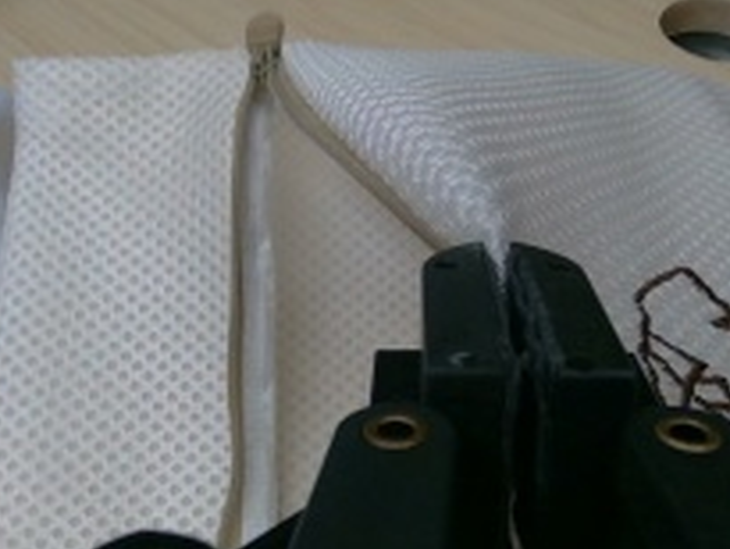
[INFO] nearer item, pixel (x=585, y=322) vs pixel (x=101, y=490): pixel (x=585, y=322)
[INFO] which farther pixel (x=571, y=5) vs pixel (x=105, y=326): pixel (x=571, y=5)
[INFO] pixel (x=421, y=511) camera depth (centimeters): 6.1
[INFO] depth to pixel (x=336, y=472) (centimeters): 6.5
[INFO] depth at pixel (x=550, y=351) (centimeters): 7.7
